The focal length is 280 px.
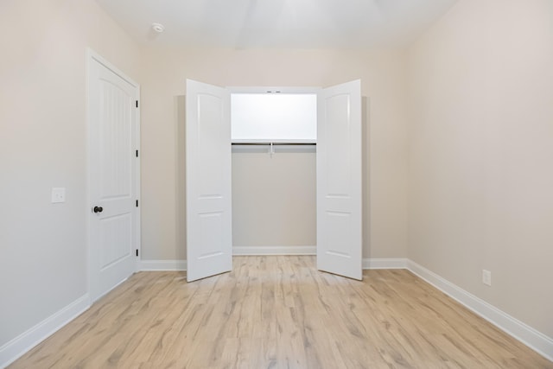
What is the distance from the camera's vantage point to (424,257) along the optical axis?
10.8 feet

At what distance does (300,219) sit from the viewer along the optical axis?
4.35 m

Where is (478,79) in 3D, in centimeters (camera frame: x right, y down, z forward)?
(178, -92, 246)

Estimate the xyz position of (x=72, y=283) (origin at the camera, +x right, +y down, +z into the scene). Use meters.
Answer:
(-1.74, 0.84, 2.37)

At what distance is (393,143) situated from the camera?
374cm

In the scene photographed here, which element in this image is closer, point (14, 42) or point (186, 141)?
point (14, 42)

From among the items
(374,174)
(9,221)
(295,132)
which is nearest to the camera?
(9,221)

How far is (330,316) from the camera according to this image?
237 centimetres

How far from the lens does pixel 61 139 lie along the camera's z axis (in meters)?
2.25

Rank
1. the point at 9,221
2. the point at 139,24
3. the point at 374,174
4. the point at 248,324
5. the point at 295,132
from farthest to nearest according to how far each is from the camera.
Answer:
the point at 295,132 > the point at 374,174 > the point at 139,24 > the point at 248,324 > the point at 9,221

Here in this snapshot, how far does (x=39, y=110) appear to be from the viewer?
2021 mm

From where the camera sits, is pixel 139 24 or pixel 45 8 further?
pixel 139 24

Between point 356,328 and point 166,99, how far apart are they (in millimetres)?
3393

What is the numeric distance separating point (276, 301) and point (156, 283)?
1.47 m

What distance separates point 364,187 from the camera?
3750mm

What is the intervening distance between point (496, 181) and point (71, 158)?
3.53 meters

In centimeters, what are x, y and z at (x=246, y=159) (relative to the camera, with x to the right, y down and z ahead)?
(-46, -39, 434)

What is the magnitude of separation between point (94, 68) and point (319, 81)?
2.58 m

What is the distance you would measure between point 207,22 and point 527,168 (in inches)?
129

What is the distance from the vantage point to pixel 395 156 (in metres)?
3.74

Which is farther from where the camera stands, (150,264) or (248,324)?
(150,264)

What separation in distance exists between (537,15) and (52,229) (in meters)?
3.84

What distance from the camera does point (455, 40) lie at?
2752mm
